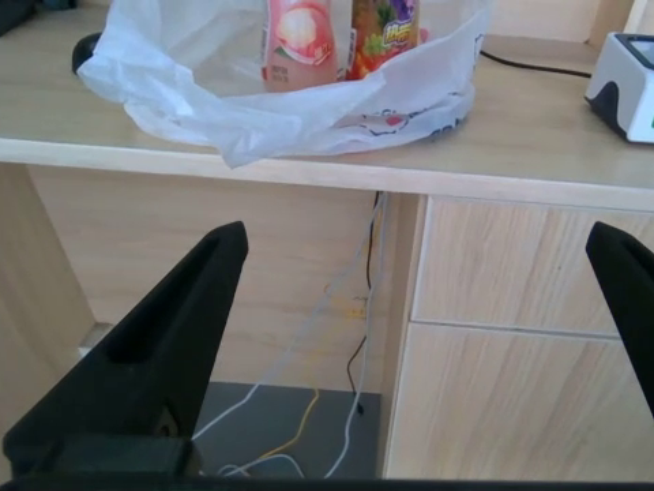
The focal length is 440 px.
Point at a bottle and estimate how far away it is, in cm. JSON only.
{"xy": [299, 33], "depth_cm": 38.7}
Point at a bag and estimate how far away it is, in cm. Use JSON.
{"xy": [335, 116], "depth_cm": 31.8}
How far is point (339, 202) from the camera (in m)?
0.908
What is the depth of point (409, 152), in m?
0.361
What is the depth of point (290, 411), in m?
1.251
